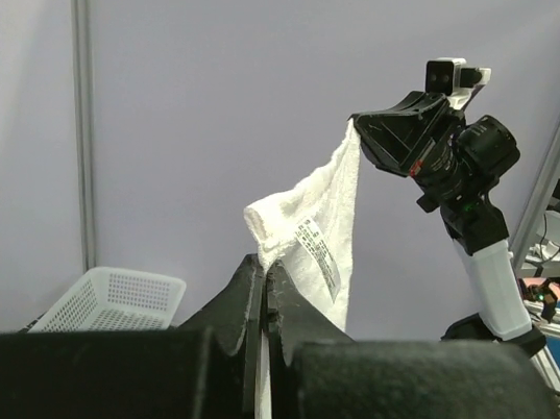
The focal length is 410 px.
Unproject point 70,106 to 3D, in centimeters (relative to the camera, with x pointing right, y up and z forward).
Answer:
(-50.3, 24.6, 95.7)

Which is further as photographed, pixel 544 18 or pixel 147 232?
pixel 147 232

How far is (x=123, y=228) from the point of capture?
3.559ft

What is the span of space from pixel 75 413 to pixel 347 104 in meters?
0.85

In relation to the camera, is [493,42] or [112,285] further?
[112,285]

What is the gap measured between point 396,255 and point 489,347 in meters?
0.91

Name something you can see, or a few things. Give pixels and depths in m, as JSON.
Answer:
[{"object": "towel", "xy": [316, 235], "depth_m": 0.162}]

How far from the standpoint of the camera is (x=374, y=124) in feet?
1.45

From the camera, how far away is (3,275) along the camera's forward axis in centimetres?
88.9

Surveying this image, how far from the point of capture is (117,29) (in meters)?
0.88

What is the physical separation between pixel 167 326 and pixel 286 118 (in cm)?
54.4

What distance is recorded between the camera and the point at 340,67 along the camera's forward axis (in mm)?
812

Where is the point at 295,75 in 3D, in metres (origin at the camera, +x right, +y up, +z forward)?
(0.032, 0.276, 0.837)

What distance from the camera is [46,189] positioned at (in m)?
0.95

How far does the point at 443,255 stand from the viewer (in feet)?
2.90

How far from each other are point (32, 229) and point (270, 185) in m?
0.57

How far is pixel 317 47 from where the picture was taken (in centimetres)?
80.8
